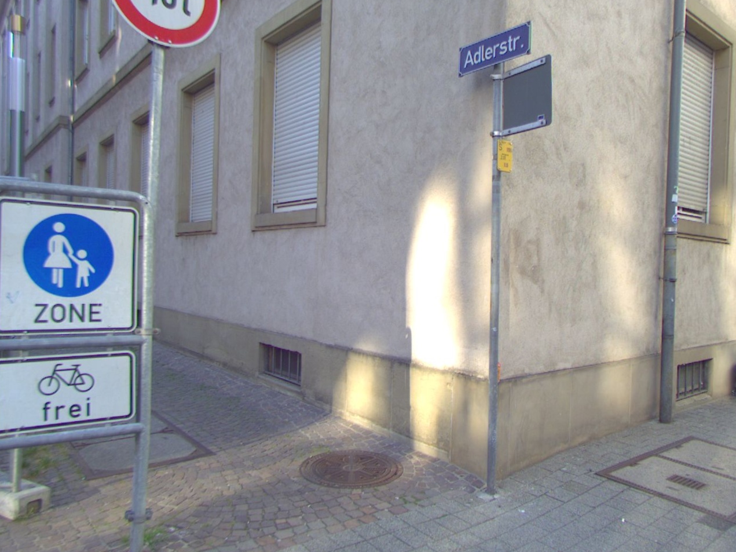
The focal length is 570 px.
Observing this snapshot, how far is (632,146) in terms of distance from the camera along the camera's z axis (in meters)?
5.19

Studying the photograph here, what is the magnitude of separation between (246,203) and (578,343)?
442 centimetres

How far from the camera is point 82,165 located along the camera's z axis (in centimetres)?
1593

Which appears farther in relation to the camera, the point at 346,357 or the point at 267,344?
the point at 267,344

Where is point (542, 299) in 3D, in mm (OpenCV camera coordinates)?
(1341, 177, 4388)

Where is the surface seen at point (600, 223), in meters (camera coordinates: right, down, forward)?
(1.99, -0.43, 4.88)

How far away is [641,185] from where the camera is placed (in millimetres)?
5289

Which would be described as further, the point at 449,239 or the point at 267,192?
the point at 267,192

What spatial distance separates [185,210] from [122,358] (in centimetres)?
241

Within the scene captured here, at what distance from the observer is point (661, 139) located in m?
5.52

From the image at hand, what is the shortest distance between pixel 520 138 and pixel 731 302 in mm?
4375

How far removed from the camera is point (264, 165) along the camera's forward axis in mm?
7009

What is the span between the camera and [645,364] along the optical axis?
5425 millimetres

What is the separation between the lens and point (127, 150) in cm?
1173

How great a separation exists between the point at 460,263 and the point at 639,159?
2.19 meters

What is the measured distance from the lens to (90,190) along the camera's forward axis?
14.4 metres

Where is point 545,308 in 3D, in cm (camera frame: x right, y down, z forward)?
(137, 24, 440)

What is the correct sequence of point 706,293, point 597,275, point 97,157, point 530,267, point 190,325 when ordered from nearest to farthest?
point 530,267 → point 597,275 → point 706,293 → point 190,325 → point 97,157

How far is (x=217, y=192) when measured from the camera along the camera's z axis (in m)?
8.00

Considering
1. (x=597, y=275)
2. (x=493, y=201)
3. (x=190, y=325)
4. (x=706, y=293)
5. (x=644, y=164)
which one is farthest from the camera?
(x=190, y=325)

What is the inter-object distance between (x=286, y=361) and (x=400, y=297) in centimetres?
236

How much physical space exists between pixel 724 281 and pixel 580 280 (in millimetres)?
3146

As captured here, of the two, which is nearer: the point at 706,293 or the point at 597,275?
the point at 597,275
